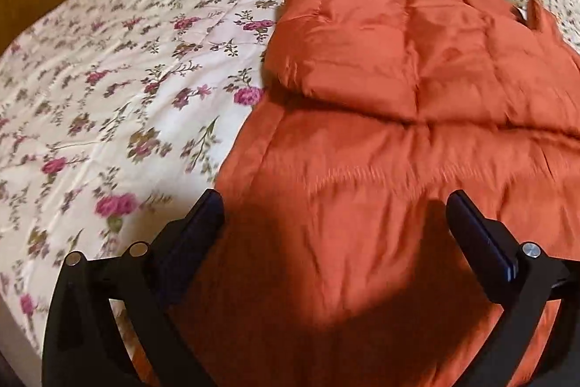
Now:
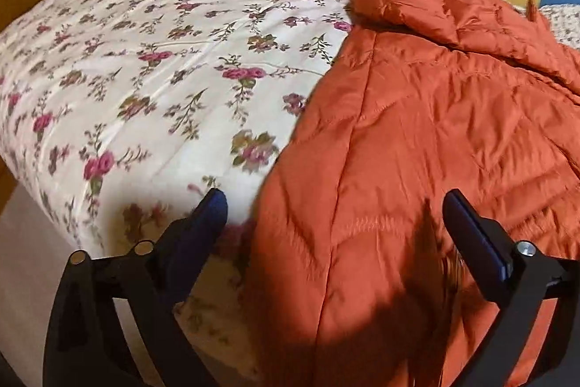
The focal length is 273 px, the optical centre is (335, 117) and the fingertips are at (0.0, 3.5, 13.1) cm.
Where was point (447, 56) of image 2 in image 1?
[391, 153]
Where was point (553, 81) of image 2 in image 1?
[567, 137]
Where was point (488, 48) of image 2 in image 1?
[467, 116]
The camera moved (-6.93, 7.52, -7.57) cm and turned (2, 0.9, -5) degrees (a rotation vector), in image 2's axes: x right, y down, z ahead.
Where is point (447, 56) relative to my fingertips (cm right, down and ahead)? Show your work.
Same point in image 1: (391, 153)
Lens distortion: small
With the camera's turn undone = (391, 153) rotated by (-2, -0.9, 5) degrees = (383, 167)
Parallax in y = 167 − 56 = 111 px
Pixels from centre = 167 − 117 = 50 px
Depth = (focal length × move down − pixels from centre × move ahead) ÷ parallax = (273 × 7.52 − 50 × (-7.57)) ÷ 111 = (2052.96 − (-378.5)) ÷ 111 = 2431.46 ÷ 111 = 21.9 cm
Right of the camera ≈ 9.7 cm
Down from the camera ≈ -5.3 cm
Offset = (right, down, depth) − fingertips = (9.7, -5.3, 21.9) − (0.0, 3.5, 13.1) = (9.7, -8.8, 8.8) cm
If I closed now, would that point be between the fingertips? no
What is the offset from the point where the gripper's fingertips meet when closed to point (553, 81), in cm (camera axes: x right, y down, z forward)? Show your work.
Same point in image 1: (567, 137)
Lens distortion: too large to triangulate
Depth ≈ 22.3 cm
Right of the camera ≈ 23.7 cm
Down from the camera ≈ -4.0 cm
Offset = (right, down, depth) − fingertips = (23.7, -4.0, 22.3) − (0.0, 3.5, 13.1) = (23.7, -7.5, 9.2) cm
If I closed now, would that point be between the fingertips? no
